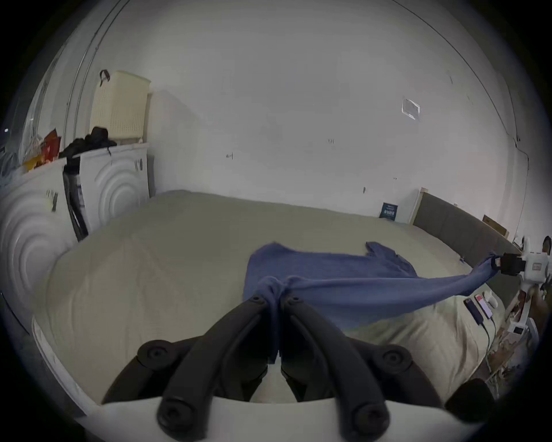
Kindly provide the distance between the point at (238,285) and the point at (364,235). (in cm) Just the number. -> 66.6
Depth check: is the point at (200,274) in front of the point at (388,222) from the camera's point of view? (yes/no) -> Yes.
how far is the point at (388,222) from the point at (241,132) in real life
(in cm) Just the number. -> 121.6
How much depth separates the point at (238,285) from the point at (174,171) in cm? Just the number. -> 63.5
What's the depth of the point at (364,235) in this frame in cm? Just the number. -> 75.3
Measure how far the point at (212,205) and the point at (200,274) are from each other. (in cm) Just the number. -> 54.0
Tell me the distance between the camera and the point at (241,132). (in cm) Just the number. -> 92.3
